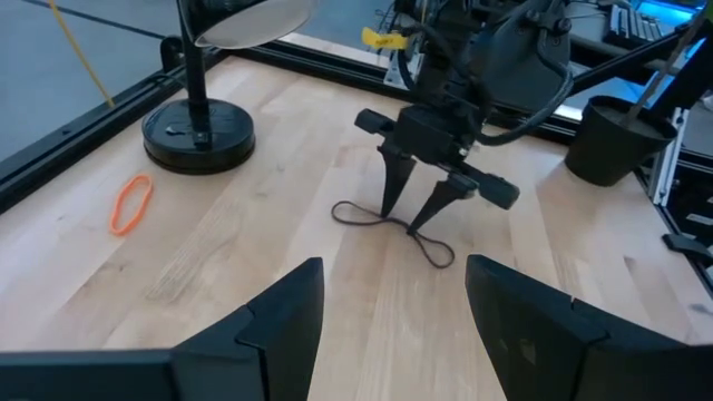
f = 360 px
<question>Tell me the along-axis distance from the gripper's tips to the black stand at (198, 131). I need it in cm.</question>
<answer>32.1cm</answer>
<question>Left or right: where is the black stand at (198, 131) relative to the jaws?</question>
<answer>left</answer>
